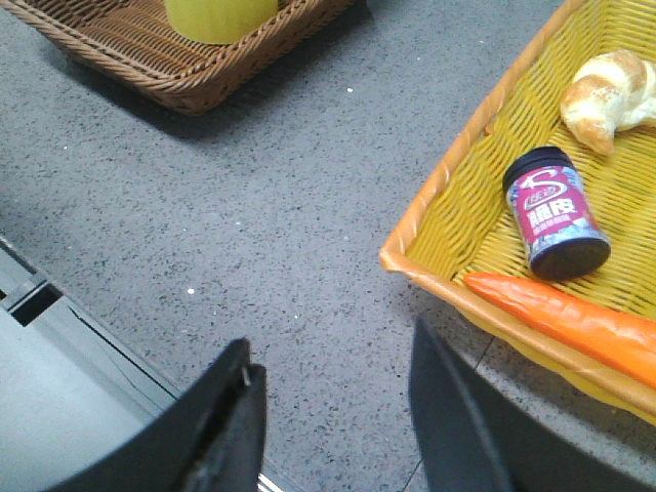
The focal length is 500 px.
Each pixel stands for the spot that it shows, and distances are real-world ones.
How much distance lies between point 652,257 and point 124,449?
0.372m

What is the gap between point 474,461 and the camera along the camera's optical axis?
7.1cm

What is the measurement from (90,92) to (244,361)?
0.437 meters

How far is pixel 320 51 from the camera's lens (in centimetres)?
50.1

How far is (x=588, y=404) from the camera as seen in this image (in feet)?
0.969

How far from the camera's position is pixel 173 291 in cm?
33.7

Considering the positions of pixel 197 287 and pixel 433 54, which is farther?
pixel 433 54

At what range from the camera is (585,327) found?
283mm

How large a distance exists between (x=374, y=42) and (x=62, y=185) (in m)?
0.320

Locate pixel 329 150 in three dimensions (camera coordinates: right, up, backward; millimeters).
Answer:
(4, 70, -419)

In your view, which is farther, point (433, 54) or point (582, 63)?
point (433, 54)

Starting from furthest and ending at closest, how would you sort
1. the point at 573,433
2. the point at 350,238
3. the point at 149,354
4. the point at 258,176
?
the point at 258,176 → the point at 350,238 → the point at 149,354 → the point at 573,433

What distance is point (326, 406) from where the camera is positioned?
293 mm

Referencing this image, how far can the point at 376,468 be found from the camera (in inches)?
10.76

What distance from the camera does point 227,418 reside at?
85 millimetres

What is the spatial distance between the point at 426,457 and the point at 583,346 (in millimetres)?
218

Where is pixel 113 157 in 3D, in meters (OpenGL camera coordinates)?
(-0.171, 0.062, -0.411)

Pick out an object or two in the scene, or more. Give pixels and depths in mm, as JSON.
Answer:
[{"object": "orange carrot", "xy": [563, 321], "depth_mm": 287}, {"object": "bread roll", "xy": [611, 94], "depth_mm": 383}, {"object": "pink label", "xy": [555, 214], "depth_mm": 311}, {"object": "yellow basket", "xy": [441, 220], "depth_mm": 310}]
